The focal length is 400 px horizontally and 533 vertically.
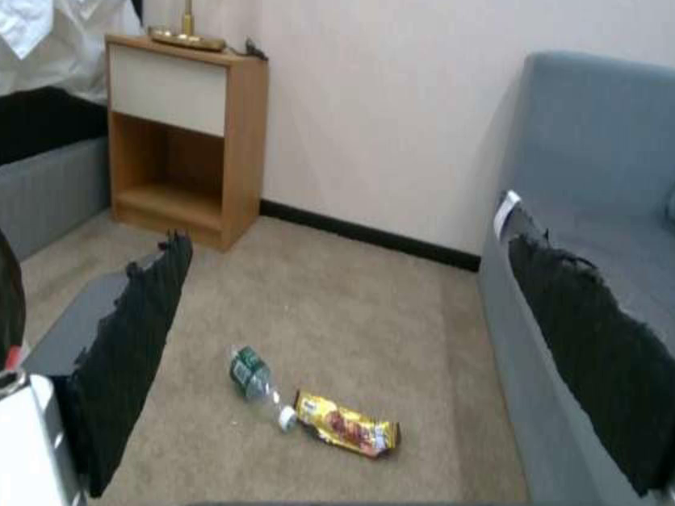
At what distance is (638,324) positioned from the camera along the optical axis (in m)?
0.08

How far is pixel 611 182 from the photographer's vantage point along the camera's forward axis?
3.599 feet

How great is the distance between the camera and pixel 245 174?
129.6 cm

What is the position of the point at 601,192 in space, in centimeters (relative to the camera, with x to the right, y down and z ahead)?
(72.4, -12.5, 110.6)

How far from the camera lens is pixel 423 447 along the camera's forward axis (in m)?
0.77

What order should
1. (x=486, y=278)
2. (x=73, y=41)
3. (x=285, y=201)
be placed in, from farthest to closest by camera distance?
(x=285, y=201) → (x=486, y=278) → (x=73, y=41)

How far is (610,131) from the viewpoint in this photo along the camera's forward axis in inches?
42.64

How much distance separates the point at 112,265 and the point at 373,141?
0.88 m

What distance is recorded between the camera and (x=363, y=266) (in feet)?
4.30

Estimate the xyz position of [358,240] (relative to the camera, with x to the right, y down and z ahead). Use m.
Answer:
(0.077, -0.034, 1.467)

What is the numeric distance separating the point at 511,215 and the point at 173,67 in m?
0.95

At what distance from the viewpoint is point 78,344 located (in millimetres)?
74

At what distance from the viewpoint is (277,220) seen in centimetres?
148.3

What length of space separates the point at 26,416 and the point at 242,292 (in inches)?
40.80

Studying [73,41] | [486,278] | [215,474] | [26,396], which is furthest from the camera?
[486,278]

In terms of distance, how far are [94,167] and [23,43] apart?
420 millimetres

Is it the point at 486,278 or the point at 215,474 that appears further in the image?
the point at 486,278

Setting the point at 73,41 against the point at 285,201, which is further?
the point at 285,201

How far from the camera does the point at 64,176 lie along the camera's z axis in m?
1.09

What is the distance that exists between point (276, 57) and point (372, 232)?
1.908ft

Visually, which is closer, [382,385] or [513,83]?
[382,385]

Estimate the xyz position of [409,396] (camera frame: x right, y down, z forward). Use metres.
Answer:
(0.158, 0.237, 0.874)

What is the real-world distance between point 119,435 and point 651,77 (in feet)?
4.39
